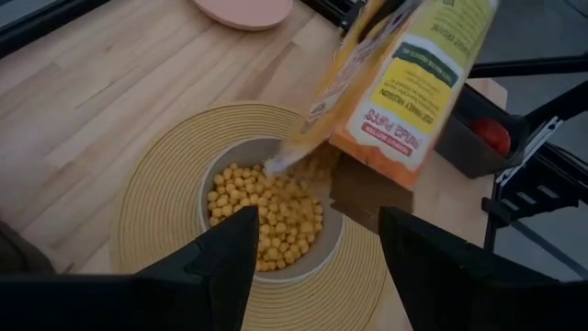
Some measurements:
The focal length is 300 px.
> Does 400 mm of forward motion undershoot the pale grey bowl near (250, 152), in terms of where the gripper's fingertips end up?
no
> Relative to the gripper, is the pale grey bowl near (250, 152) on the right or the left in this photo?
left
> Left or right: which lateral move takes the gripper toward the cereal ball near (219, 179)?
left
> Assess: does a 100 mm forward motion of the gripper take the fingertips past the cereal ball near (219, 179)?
no
